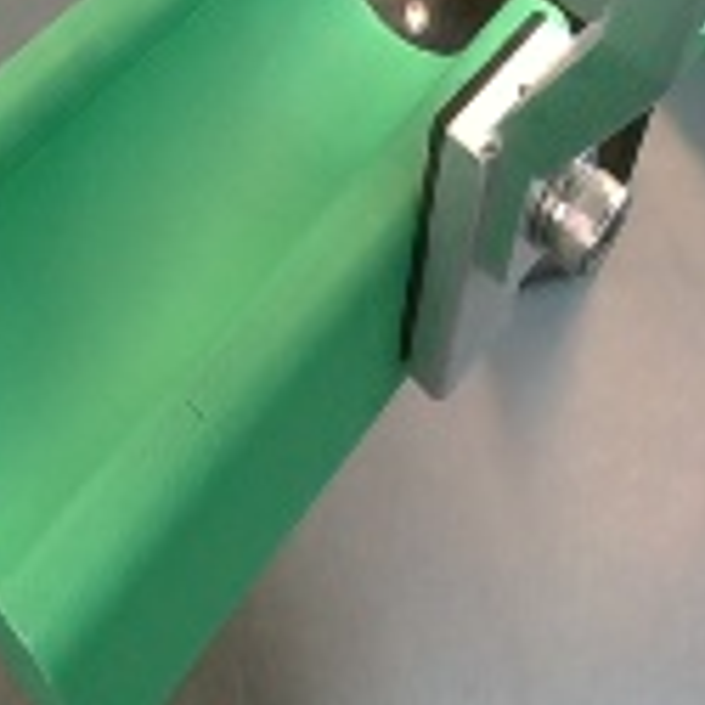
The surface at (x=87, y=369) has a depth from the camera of 132 mm.
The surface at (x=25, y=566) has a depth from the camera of 101 mm.
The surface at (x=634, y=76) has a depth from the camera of 102 mm.
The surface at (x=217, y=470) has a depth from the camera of 111 mm.
